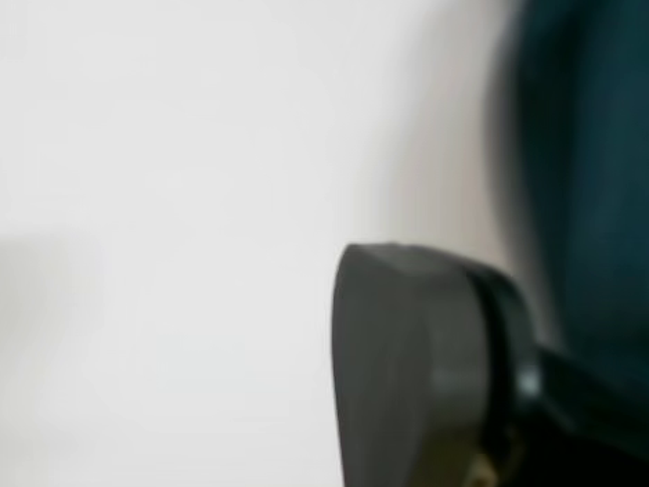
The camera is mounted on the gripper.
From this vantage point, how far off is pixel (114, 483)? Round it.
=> Roughly 9 inches from the viewpoint.
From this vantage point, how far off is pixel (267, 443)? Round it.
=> Roughly 8 inches from the viewpoint.
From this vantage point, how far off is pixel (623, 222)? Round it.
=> Roughly 7 inches from the viewpoint.
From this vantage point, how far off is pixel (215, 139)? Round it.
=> Roughly 7 inches from the viewpoint.
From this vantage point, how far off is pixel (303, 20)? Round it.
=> Roughly 7 inches from the viewpoint.
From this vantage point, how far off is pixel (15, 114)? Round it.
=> Roughly 8 inches from the viewpoint.
